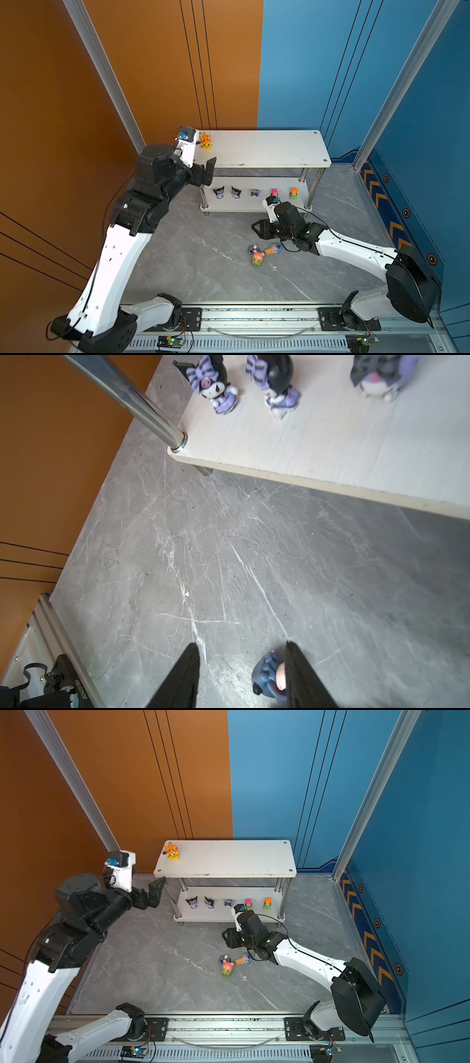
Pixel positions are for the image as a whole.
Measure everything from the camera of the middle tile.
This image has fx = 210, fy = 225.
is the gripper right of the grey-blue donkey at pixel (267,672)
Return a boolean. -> False
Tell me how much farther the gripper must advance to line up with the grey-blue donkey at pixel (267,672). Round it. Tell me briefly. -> Around 5 cm forward.
